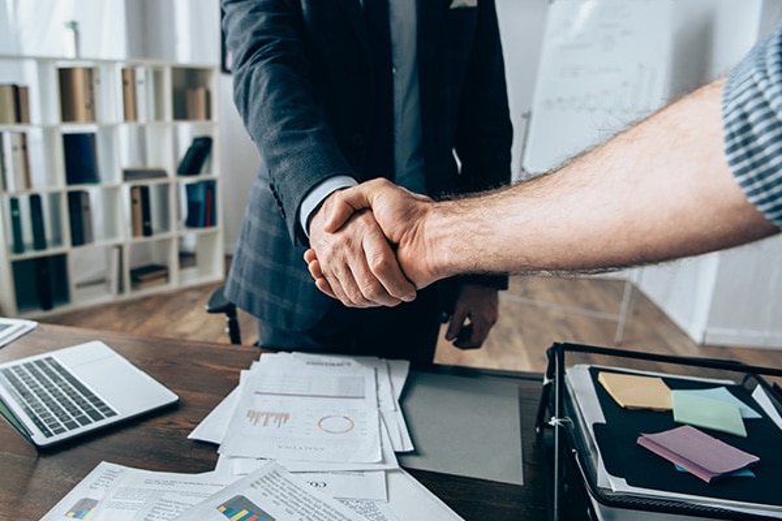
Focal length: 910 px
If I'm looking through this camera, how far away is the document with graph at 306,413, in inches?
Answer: Roughly 44.6 inches.
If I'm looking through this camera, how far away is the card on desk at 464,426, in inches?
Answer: Roughly 45.1 inches.
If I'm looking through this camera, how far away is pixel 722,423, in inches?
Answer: Roughly 40.8 inches.
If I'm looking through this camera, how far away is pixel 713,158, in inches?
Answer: Roughly 29.9 inches.
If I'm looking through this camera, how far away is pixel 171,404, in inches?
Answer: Roughly 45.3 inches.
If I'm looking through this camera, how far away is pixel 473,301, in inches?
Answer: Roughly 61.8 inches.
